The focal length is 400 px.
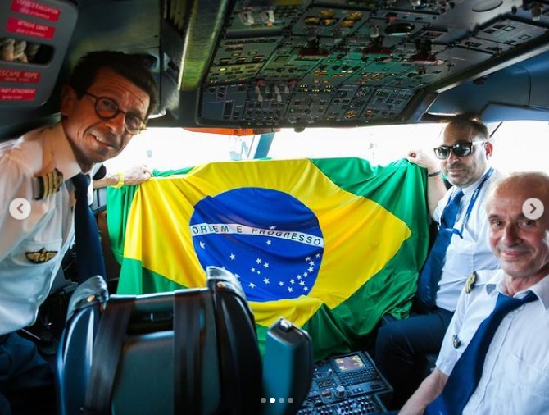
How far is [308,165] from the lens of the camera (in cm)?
297

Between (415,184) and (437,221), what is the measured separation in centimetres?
31

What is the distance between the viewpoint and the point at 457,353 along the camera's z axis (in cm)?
152

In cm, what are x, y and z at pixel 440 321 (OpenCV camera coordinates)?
(95, 65, 230)

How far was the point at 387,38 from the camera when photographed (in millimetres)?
1462

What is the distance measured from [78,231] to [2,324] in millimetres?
392

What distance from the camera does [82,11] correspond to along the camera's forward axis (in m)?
1.15

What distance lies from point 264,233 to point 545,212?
1.75 m

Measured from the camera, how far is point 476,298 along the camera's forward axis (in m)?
1.56

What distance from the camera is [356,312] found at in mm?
2652

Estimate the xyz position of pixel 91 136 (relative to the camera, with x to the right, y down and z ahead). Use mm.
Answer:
(-621, -241, 1373)

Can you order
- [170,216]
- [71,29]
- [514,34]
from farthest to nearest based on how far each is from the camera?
[170,216]
[514,34]
[71,29]

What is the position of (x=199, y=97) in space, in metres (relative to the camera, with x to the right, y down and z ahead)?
(-0.34, -0.50, 1.84)

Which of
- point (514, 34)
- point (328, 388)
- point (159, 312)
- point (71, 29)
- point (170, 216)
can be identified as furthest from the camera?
point (170, 216)

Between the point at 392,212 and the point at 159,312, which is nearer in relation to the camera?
the point at 159,312

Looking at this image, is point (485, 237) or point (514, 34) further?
point (485, 237)

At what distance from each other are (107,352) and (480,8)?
140 cm

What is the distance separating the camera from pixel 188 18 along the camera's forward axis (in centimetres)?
110

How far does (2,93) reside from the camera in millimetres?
1043

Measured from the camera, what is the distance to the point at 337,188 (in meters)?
2.95

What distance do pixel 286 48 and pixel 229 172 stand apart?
141 cm

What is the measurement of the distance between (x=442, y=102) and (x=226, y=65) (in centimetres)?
150
